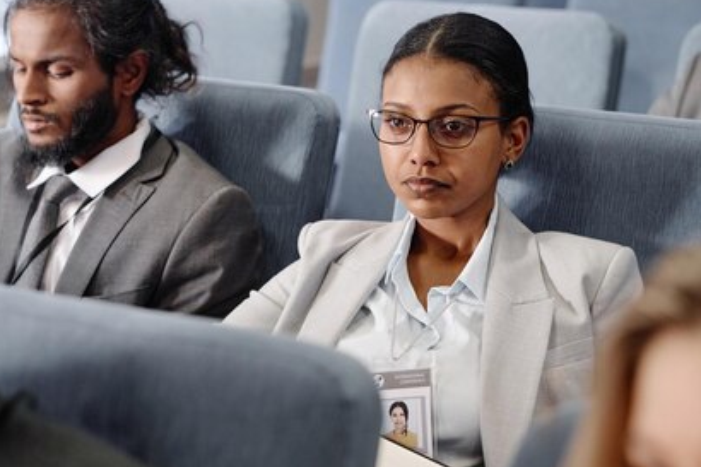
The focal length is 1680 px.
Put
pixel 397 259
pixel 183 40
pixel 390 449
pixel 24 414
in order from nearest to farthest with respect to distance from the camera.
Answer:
pixel 24 414
pixel 390 449
pixel 397 259
pixel 183 40

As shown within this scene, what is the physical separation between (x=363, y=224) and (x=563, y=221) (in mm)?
295

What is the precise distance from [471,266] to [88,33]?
0.84 m

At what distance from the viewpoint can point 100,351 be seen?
1.34 metres

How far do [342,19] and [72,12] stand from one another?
1.56 m

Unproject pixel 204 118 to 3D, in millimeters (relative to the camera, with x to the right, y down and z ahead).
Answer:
(-248, -194, 2855)

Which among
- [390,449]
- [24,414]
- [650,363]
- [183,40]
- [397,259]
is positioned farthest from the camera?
[183,40]

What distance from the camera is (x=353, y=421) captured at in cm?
121

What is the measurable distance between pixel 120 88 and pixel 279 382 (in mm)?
1609

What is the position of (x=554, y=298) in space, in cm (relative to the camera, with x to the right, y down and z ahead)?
(27, 9, 226)

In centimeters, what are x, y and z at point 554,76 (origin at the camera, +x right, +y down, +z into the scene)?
(40, -30, 327)

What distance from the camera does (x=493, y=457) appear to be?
219cm

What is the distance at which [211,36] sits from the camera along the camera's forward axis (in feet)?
12.1

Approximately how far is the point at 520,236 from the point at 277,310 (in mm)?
355

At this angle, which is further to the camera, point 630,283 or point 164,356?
point 630,283

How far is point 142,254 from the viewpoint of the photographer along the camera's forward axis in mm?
2577

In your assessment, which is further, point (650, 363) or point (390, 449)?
point (390, 449)

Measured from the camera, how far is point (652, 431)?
0.98 meters

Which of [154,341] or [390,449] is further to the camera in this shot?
[390,449]

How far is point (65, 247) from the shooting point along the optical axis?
2.66 m

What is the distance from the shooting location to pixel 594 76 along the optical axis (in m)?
3.23

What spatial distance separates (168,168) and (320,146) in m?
0.27

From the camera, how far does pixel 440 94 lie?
241 centimetres
